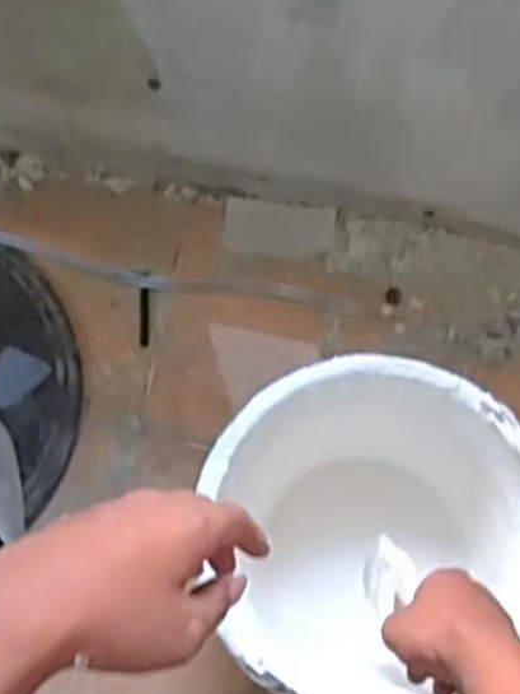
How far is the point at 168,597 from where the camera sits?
400 millimetres

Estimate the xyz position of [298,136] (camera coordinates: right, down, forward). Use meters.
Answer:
(0.035, -0.191, 0.937)

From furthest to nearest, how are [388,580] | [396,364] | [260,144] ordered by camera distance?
[260,144] → [396,364] → [388,580]

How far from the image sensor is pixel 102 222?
109.9 centimetres

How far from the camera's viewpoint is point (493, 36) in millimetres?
742

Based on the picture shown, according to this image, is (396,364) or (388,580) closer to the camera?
(388,580)

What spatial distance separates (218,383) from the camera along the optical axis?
1.036 m

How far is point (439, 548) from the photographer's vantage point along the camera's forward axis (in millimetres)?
940

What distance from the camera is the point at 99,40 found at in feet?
2.814

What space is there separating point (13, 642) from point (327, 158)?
696 millimetres

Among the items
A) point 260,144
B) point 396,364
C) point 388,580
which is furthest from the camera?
point 260,144

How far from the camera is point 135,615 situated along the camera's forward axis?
1.271 feet

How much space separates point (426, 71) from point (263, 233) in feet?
1.016

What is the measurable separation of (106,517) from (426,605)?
28.0 cm

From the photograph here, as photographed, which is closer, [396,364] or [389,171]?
[396,364]

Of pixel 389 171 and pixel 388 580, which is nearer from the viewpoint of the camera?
pixel 388 580

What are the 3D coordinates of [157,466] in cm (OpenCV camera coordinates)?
(-10.6, 12.5, 100.7)

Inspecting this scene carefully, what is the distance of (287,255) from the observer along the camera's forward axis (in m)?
1.063

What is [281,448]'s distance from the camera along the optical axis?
0.823 m

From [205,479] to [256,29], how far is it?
351 mm

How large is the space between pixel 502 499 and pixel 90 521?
50.3 cm

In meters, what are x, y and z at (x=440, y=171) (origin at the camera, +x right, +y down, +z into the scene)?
(0.169, -0.161, 0.945)

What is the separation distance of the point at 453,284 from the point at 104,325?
0.364 metres
